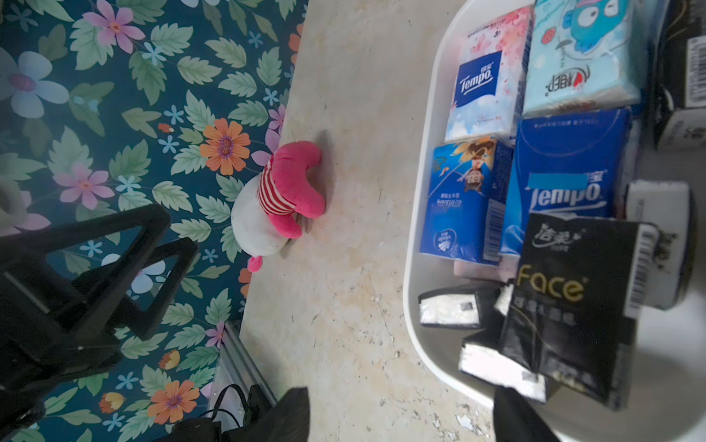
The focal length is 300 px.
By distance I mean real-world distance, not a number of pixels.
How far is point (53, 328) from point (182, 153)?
0.490 meters

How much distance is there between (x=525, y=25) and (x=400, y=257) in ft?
0.659

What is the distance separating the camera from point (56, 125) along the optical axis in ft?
1.652

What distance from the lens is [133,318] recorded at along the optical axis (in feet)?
0.801

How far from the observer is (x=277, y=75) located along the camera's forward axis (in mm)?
663

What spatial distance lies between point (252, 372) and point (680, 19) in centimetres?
61.5

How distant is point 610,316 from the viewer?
0.321 ft

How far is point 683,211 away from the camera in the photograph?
4.00 inches

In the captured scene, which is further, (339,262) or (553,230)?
(339,262)

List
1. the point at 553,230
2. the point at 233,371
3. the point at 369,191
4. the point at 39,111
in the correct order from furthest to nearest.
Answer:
the point at 233,371, the point at 39,111, the point at 369,191, the point at 553,230

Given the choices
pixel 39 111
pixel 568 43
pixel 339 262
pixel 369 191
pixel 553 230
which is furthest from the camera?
pixel 39 111

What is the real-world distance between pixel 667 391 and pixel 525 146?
0.140 metres

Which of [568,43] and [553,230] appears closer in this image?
[553,230]

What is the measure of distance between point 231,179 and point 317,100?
0.830 ft

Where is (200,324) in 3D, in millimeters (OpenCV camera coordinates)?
(-306, 198, 649)

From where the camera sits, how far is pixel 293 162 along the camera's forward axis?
0.417 meters

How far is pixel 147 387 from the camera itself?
61.2 centimetres

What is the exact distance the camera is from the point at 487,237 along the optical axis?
0.172 meters

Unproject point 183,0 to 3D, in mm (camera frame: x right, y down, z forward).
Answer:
(-282, -346, 562)

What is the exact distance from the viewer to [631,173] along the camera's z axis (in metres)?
0.135

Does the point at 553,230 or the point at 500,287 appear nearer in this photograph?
the point at 553,230

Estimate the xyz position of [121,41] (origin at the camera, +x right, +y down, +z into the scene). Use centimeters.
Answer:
(-35.8, -26.0, 52.9)

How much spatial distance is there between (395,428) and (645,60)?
30.9cm
